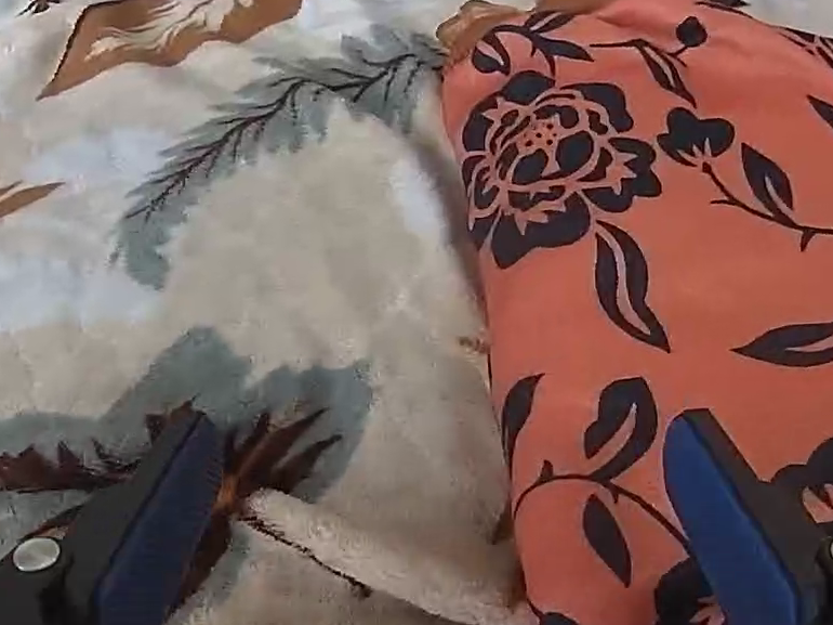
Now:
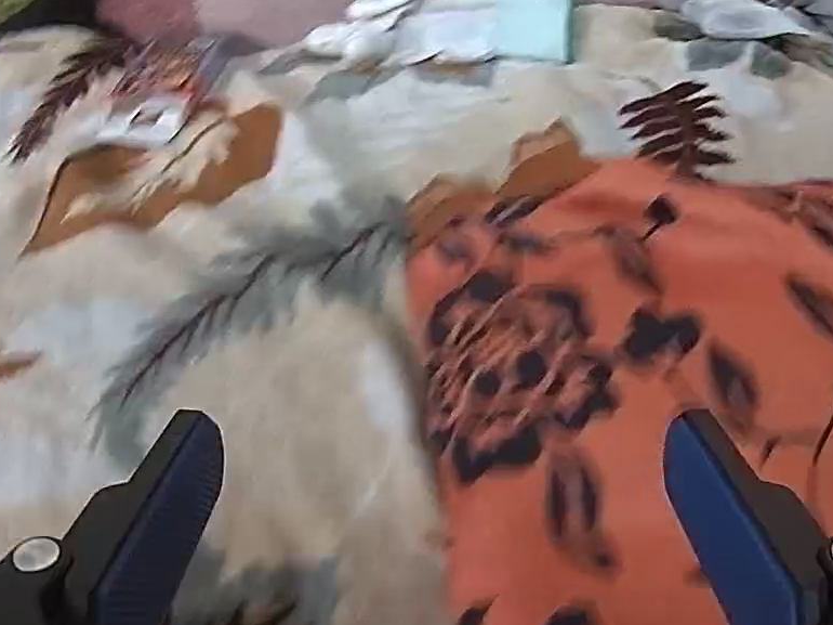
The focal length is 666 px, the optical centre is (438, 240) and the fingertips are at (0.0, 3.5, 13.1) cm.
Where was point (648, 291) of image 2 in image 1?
[682, 98]
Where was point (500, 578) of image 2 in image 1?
[547, 355]
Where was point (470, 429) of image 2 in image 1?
[513, 210]
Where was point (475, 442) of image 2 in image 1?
[520, 219]
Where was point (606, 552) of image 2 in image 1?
[657, 324]
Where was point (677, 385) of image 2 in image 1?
[713, 178]
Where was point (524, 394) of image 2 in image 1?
[565, 179]
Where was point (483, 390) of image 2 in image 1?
[523, 178]
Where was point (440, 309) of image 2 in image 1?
[476, 114]
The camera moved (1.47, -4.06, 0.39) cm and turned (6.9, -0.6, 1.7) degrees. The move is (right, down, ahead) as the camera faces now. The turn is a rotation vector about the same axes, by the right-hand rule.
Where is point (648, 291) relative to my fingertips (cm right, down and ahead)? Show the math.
In image 1: (682, 98)
Lens distortion: too large to triangulate
Estimated depth ≈ 20.6 cm
Right of the camera ≈ 6.8 cm
Down from the camera ≈ 1.7 cm
From the fingertips = (right, down, depth) − fingertips = (6.8, 1.7, 20.6) − (0.0, 3.5, 13.1) = (6.8, -1.8, 7.5) cm
Between the fingers? no
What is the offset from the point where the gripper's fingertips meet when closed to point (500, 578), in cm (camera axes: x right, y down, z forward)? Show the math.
In image 1: (547, 355)
Lens distortion: too large to triangulate
Estimated depth ≈ 15.5 cm
Right of the camera ≈ 1.6 cm
Down from the camera ≈ 8.7 cm
From the fingertips = (right, down, depth) − fingertips = (1.6, 8.7, 15.5) − (0.0, 3.5, 13.1) = (1.6, 5.2, 2.4) cm
Between the fingers? no
